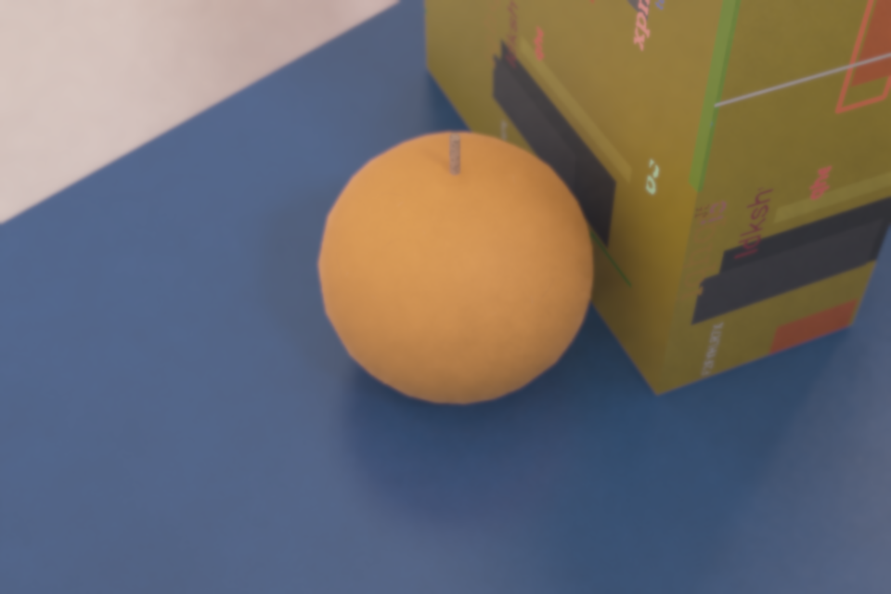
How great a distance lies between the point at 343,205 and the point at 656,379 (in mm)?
92

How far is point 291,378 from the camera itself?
0.296 metres

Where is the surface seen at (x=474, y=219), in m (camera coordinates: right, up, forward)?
(0.007, 0.017, 0.248)

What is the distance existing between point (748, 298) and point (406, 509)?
3.87 inches

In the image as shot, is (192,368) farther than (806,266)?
Yes

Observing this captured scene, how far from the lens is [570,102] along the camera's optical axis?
285 millimetres

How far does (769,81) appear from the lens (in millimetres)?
223

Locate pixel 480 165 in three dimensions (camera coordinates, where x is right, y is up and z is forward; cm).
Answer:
(0.8, 3.0, 25.8)

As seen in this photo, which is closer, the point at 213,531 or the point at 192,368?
the point at 213,531

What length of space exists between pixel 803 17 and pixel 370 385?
0.465 ft

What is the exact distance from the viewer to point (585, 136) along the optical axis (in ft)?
0.929

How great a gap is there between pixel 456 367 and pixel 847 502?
0.101 m

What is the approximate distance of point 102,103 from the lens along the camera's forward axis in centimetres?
49.8

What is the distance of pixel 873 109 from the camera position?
24.3 centimetres

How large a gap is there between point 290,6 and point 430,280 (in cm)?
34.3

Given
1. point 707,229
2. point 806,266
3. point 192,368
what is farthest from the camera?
point 192,368

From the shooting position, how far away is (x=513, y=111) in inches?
12.77

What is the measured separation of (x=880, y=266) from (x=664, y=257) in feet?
0.310

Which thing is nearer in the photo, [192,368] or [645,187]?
[645,187]

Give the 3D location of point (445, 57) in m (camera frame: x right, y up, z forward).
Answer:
(0.000, 0.079, 0.367)

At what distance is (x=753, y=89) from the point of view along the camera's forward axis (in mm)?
223

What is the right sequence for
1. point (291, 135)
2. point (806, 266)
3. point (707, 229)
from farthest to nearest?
point (291, 135) → point (806, 266) → point (707, 229)

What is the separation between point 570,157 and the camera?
29.6 cm
